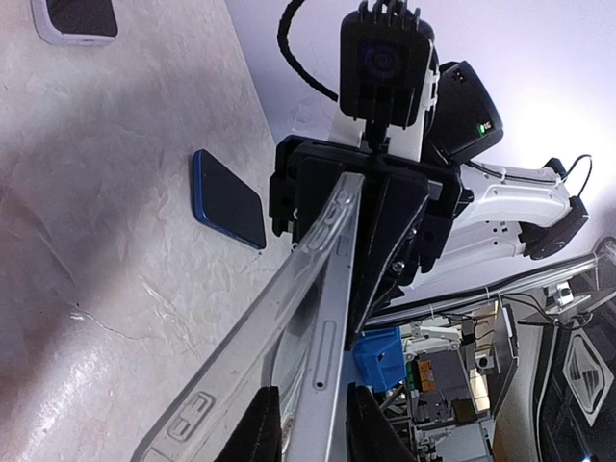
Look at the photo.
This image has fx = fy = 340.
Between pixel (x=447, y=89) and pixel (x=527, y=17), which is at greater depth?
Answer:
The more distant is pixel (x=527, y=17).
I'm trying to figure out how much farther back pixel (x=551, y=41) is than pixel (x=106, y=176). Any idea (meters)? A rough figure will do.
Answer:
That's about 0.31 m.
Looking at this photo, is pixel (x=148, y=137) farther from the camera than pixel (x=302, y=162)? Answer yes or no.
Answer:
Yes
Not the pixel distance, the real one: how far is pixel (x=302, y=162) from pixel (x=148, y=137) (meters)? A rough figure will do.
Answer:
I'd say 0.14 m.
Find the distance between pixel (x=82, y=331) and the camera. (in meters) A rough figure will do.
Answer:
Its depth is about 0.14 m.
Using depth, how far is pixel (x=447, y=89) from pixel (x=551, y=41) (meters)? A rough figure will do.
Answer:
About 0.58 m, straight-line.
